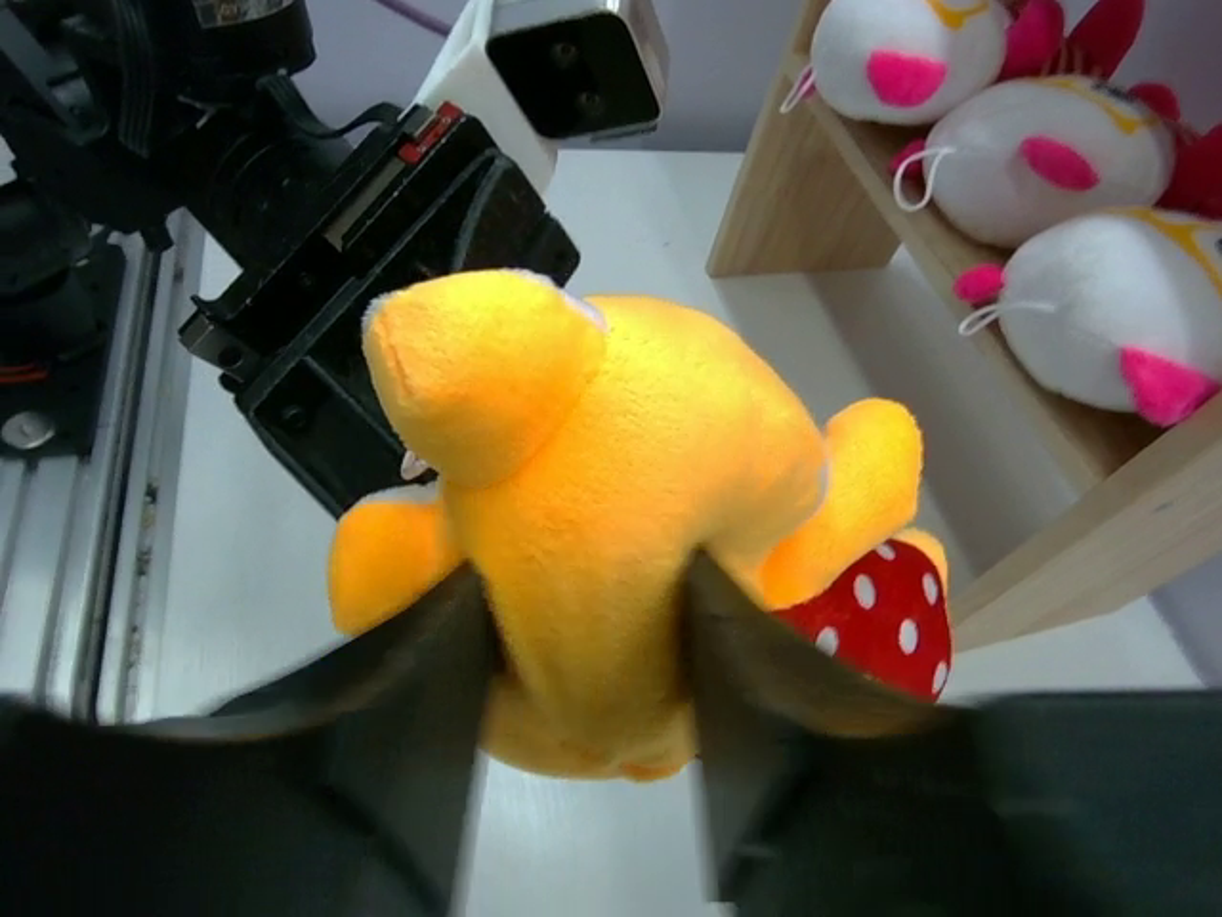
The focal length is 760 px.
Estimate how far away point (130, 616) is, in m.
0.444
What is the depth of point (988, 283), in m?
0.369
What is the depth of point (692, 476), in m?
0.120
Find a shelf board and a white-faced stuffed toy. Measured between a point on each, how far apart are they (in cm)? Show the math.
Shelf board: pixel (1089, 440), depth ~ 35.1 cm
White-faced stuffed toy: pixel (1104, 304), depth ~ 31.0 cm
Gap across the image ~ 5.8 cm
Depth gap = 35.1 - 31.0 = 4.1 cm
Total distance = sqrt(gap across the image**2 + depth gap**2) = sqrt(5.8**2 + 4.1**2) = 7.1 cm
